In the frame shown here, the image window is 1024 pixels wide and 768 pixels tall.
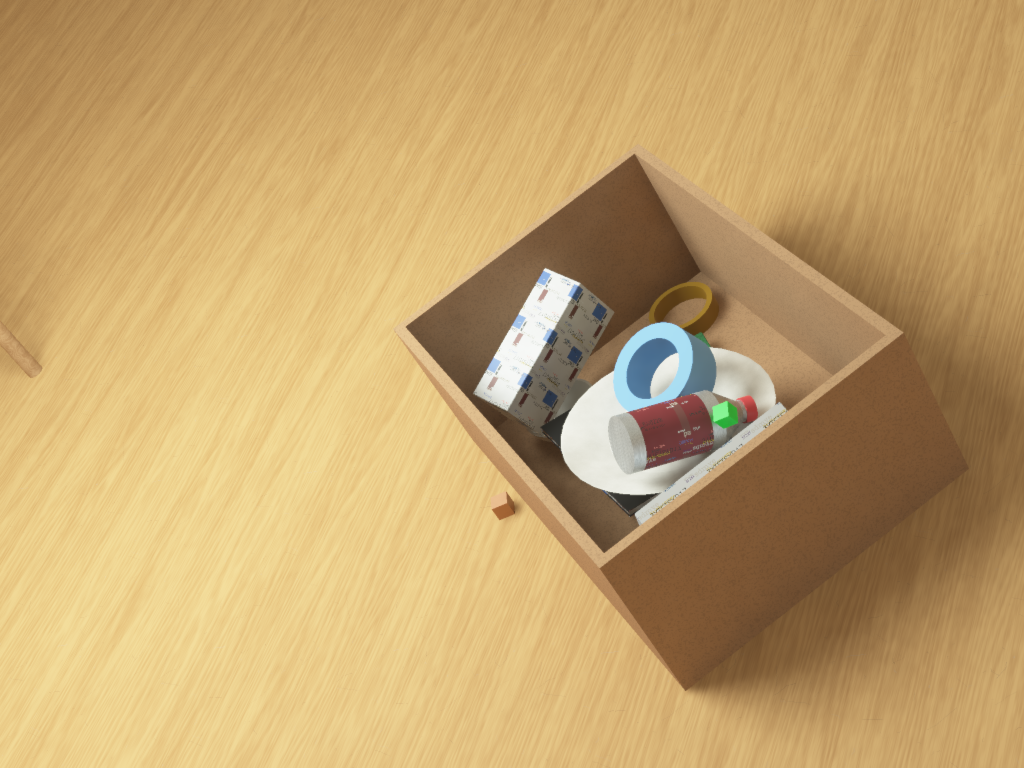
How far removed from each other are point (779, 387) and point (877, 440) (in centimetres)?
32.1

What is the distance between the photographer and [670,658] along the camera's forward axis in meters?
1.980

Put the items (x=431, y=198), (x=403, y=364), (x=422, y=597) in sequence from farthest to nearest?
(x=431, y=198) > (x=403, y=364) > (x=422, y=597)

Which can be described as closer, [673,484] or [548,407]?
[673,484]

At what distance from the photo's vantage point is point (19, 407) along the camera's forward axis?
10.330ft

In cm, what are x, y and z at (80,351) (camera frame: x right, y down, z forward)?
(-74.6, -5.6, 318.4)

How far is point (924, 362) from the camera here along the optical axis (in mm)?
2189

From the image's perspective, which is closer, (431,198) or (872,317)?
(872,317)

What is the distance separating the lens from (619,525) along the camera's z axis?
2.238m

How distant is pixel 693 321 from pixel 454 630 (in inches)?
20.25

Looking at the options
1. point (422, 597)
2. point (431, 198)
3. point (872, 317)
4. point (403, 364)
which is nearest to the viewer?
point (872, 317)

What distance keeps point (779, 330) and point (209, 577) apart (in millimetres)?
862

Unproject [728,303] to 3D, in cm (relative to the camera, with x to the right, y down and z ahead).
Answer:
(28.6, -10.6, 243.5)

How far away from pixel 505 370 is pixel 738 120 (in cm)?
65.0

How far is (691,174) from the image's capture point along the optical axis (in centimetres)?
268.6

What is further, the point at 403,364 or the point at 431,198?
the point at 431,198

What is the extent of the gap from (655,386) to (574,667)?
14.07 inches

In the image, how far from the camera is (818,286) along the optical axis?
2.027m

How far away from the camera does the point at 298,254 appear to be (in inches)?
120.55

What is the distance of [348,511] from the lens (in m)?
2.516

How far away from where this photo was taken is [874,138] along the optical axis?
253.9cm

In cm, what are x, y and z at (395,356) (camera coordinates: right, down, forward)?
(-17.2, -4.1, 272.1)

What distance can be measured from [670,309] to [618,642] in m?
0.553
